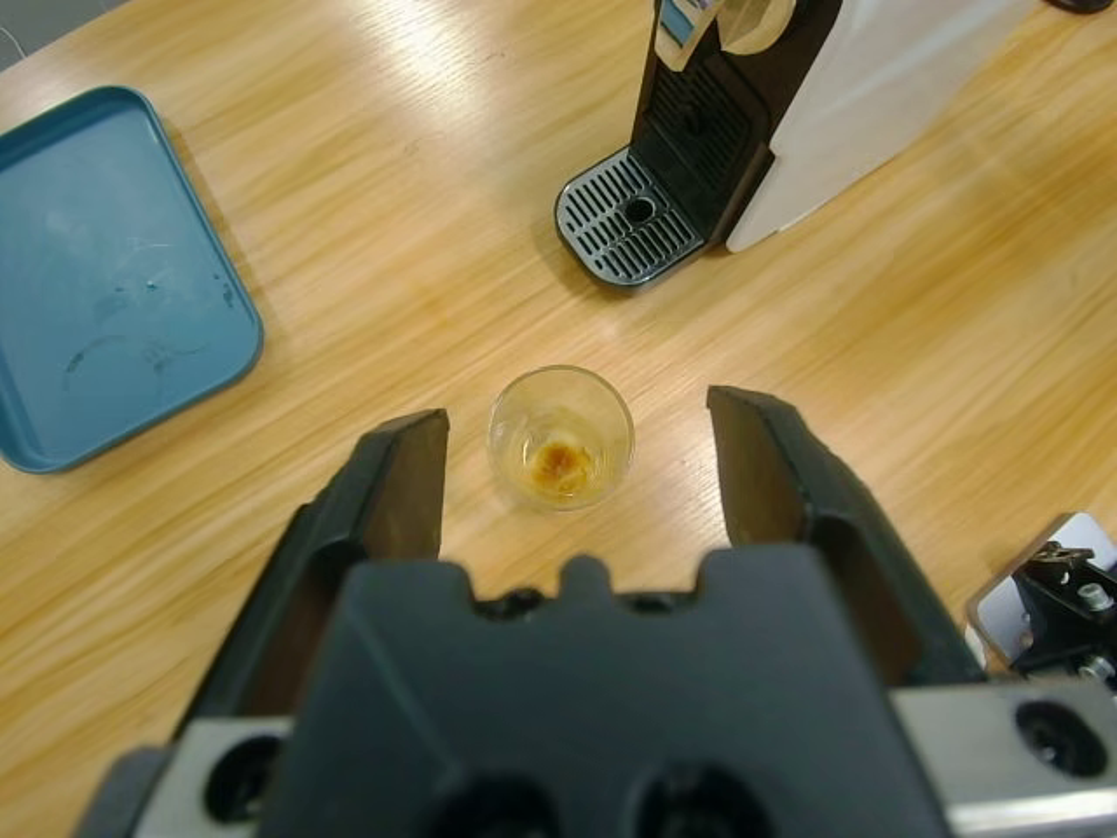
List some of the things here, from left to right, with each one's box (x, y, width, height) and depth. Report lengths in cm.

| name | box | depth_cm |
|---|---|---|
| blue tray | [0, 87, 262, 384] | 32.7 |
| clear glass cup | [489, 367, 146, 143] | 33.1 |

